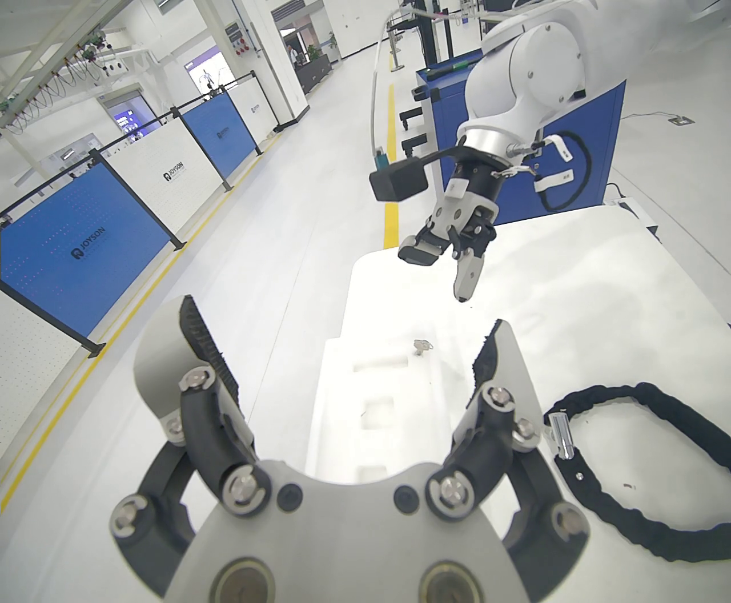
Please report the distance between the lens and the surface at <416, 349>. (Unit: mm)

448 millimeters from the camera.

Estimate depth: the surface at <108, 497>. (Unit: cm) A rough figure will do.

124 centimeters or so.

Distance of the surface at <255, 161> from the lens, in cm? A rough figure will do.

About 472 centimeters.

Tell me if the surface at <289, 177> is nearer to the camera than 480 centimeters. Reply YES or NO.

YES

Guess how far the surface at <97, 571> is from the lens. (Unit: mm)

It's about 1001 millimeters away.

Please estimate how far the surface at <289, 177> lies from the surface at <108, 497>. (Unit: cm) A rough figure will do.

Looks like 340 centimeters.

